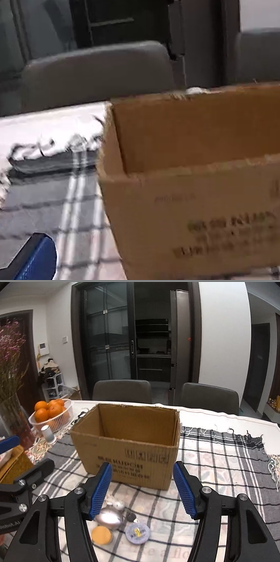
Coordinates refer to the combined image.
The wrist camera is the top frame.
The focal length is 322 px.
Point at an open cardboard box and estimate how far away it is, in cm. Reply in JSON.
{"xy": [225, 180], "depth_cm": 24.4}
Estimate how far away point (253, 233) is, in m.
0.283
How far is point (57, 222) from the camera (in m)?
0.410
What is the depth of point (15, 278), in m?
0.084
